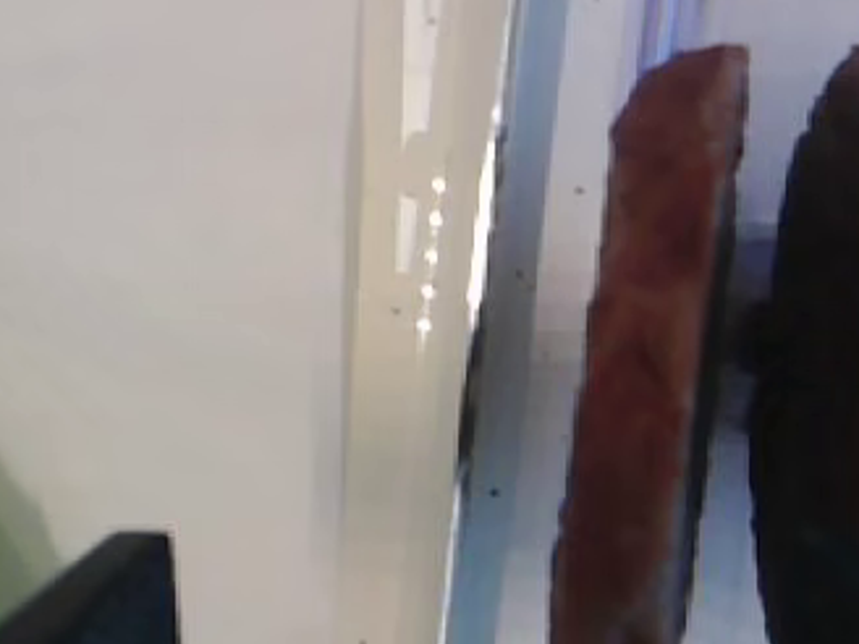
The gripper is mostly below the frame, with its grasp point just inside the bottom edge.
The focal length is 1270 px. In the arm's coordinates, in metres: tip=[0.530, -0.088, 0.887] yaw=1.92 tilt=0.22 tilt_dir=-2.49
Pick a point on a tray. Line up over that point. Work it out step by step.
Tray: at (422, 289)
Where the gripper would land: (513, 401)
Offset right in the picture: about -0.016 m
Offset up in the picture: about 0.020 m
Picture right, in the arm's axes = (cos(yaw), sin(yaw)) = (cos(1.92), sin(1.92)) = (-0.342, 0.940)
Picture up, in the arm's axes = (-sin(yaw), cos(yaw)) = (-0.940, -0.342)
Move = offset right * picture right + offset up * picture up = -0.016 * (-0.342, 0.940) + 0.020 * (-0.940, -0.342) = (-0.013, -0.022) m
Goal = tip + move = (0.530, -0.088) + (-0.013, -0.022) = (0.517, -0.110) m
Distance to move = sqrt((-0.013)^2 + (-0.022)^2) = 0.026 m
Lined up before moving (within 0.02 m)? 0.026 >= 0.02, so no
